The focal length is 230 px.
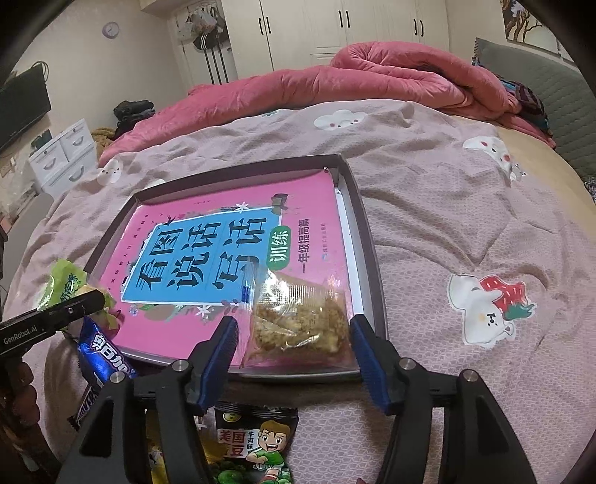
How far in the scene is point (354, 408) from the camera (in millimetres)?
111

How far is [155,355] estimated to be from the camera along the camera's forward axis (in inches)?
5.67

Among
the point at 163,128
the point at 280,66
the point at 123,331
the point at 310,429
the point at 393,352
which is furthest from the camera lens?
the point at 280,66

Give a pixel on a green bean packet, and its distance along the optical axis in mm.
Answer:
(257,447), 88 mm

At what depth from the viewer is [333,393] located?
0.388 ft

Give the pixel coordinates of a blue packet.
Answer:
(104, 357)

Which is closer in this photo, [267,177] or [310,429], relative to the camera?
[310,429]

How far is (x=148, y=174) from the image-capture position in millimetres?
340

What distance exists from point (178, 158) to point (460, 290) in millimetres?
458

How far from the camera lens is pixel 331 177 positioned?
24.3cm

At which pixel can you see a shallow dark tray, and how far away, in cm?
(367, 238), 16.0 cm

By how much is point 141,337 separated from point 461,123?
2.245ft

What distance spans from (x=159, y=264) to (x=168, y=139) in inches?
20.92

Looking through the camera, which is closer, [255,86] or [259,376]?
[259,376]

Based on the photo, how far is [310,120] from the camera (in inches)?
14.37

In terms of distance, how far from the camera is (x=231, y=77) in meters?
2.26

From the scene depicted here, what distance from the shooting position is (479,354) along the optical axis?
10.2 cm

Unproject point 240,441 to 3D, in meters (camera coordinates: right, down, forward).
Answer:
(-0.029, 0.096, 0.091)

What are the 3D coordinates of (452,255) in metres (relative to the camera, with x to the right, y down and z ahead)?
(0.142, -0.004, 0.172)

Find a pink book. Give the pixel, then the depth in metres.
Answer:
(209, 242), 0.217 metres

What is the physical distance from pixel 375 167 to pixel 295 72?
1.723 feet

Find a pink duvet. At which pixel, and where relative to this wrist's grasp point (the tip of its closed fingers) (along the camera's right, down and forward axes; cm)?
[335,86], offset (11.3, -53.0, 37.2)
